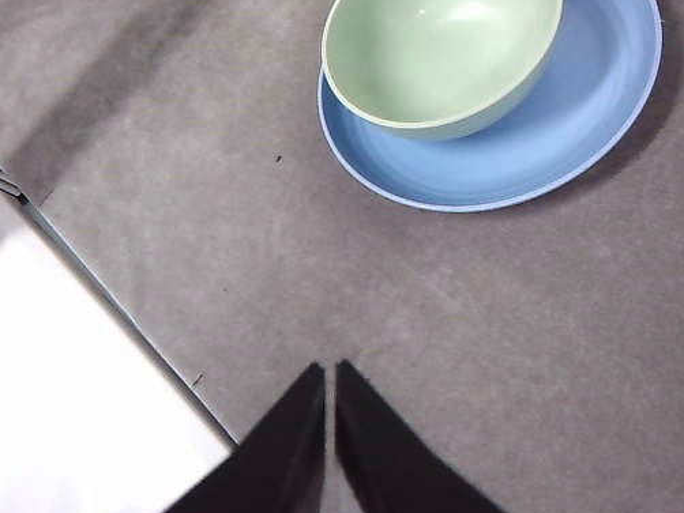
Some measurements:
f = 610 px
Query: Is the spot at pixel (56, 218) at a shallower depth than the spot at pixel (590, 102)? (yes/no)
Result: no
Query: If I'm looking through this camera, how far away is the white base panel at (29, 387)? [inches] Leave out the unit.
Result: 17.2
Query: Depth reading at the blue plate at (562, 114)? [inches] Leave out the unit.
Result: 14.1
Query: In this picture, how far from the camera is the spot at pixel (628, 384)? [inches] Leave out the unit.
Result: 11.9
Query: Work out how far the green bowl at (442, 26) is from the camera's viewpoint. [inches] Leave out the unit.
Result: 15.9
